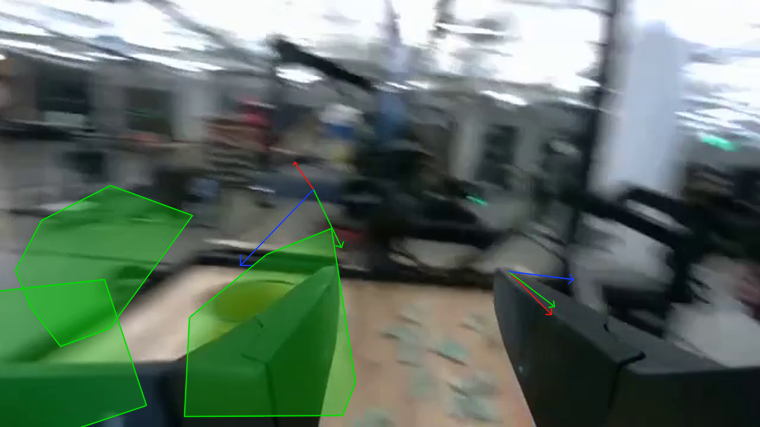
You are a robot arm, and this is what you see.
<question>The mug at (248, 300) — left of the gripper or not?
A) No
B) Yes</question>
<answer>B) Yes</answer>
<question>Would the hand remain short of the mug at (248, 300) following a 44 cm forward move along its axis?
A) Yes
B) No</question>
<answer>B) No</answer>
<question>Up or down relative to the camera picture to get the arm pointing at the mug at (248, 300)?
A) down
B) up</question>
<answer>A) down</answer>
